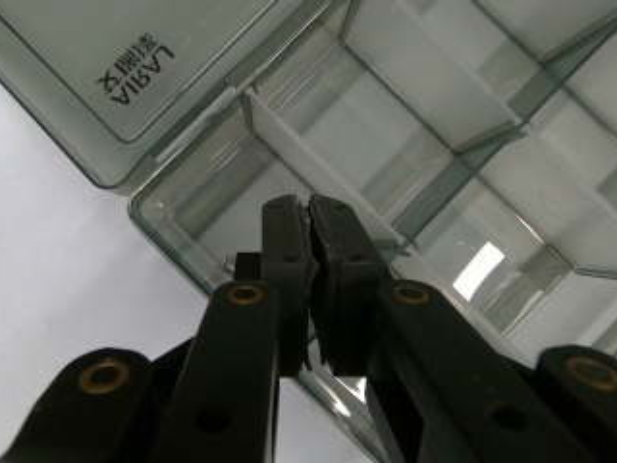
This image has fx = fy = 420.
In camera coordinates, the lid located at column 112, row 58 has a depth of 5.4 in.
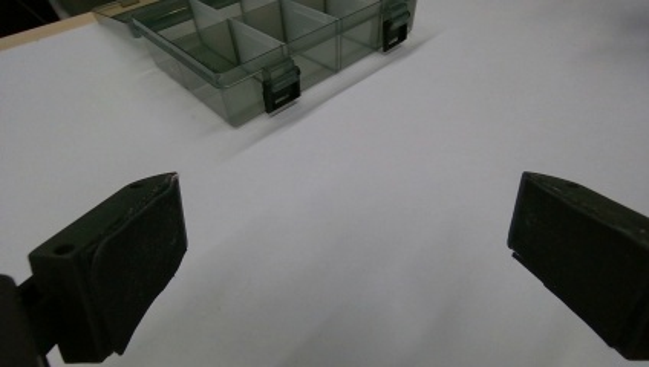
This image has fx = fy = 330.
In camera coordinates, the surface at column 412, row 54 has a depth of 10.9 in.
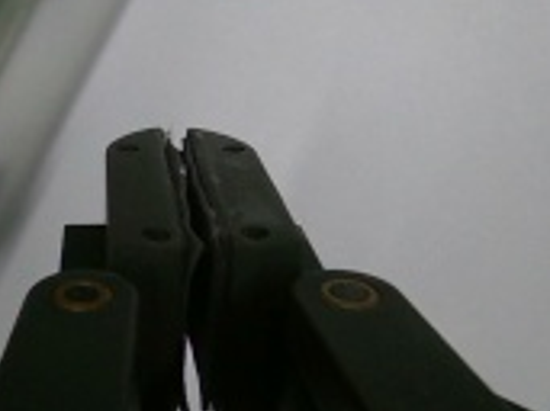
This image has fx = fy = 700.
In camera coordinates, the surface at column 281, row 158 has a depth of 7.2 in.
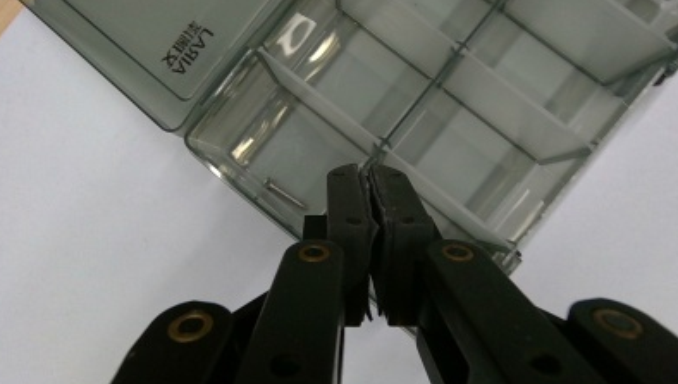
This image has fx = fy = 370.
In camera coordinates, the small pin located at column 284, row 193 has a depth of 7.3 in.
